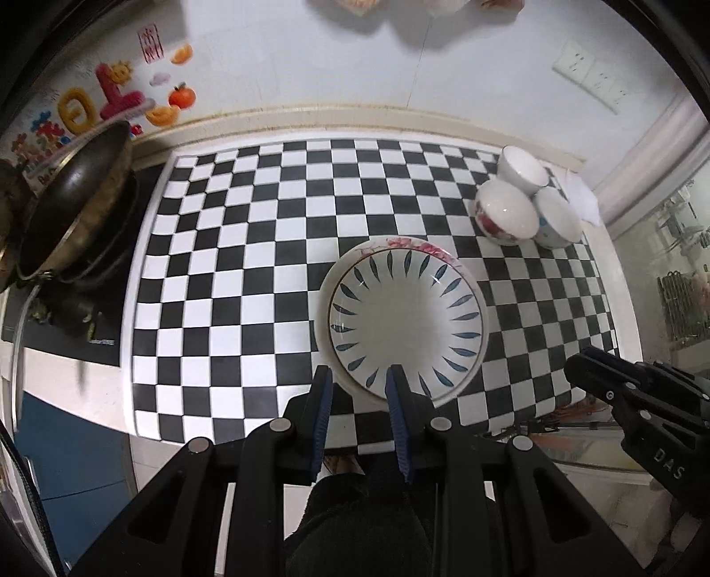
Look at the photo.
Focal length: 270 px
Point to the mat. Not visible? Then just say "can't see it".
Answer:
(x=249, y=249)
Point to the pink-flowered plate, then give the depth in cm. Not visible? Then just say "can't see it".
Answer:
(x=413, y=245), 33.3 centimeters
